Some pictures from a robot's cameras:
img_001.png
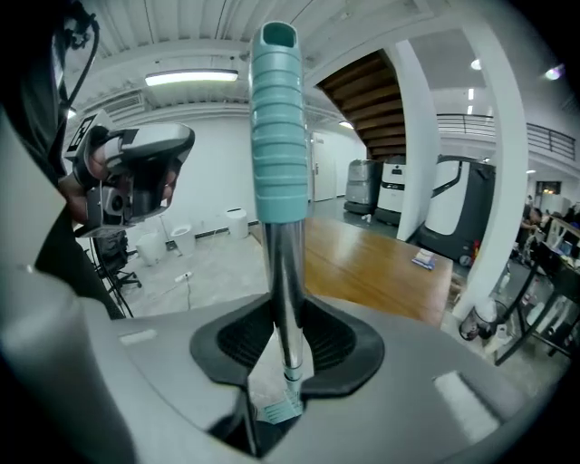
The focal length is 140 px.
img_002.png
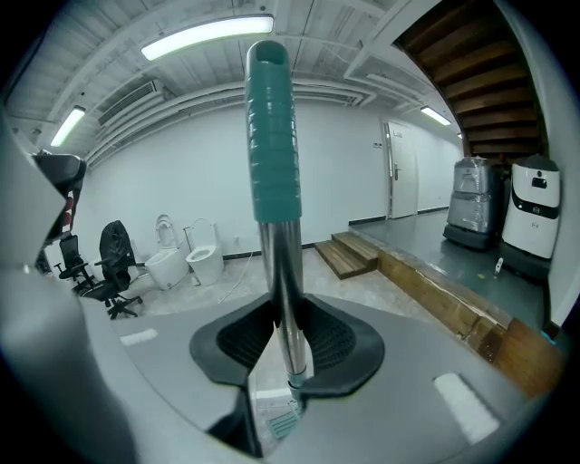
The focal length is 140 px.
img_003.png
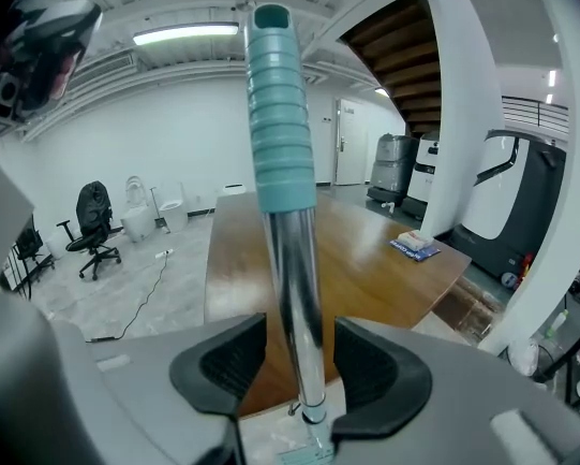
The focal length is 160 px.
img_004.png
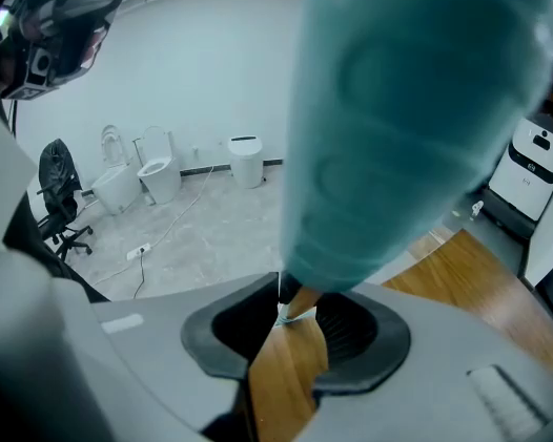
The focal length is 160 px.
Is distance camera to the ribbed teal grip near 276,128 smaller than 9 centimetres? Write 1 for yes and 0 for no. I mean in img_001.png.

1

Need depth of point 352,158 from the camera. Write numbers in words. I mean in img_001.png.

Four hundred thirty-four centimetres.

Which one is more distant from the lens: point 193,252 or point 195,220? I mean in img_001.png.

Point 195,220.

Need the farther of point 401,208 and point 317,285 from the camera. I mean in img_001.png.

Point 401,208.

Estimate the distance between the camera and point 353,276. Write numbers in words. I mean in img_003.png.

Twenty-seven centimetres.

